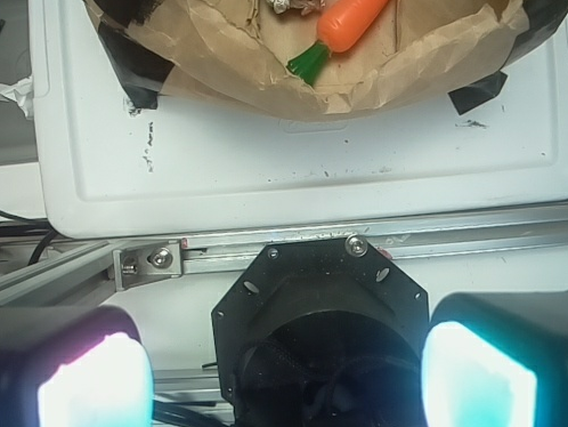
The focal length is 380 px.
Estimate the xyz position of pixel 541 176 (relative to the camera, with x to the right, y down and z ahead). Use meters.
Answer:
(0.193, -0.027, 0.277)

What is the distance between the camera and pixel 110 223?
281 mm

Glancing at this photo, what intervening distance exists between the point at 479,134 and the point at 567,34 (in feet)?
0.36

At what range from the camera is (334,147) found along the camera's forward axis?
278mm

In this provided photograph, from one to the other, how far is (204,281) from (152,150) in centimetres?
10.9

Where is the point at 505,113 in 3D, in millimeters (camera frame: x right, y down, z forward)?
(166, -74, 275)

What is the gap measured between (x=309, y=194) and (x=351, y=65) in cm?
9.9

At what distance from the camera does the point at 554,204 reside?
0.931 ft

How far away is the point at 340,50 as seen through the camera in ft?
0.87

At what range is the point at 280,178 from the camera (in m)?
0.28

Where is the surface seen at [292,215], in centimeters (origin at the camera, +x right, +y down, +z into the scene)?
(0.6, 0.1, 28.1)

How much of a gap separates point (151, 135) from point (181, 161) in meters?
0.03

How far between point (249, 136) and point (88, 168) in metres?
0.12

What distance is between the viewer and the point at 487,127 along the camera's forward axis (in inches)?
10.85

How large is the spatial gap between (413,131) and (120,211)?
22.7cm

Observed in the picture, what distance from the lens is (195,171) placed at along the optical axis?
0.914 feet

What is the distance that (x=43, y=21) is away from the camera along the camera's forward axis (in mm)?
262

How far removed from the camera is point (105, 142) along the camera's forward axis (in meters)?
0.28
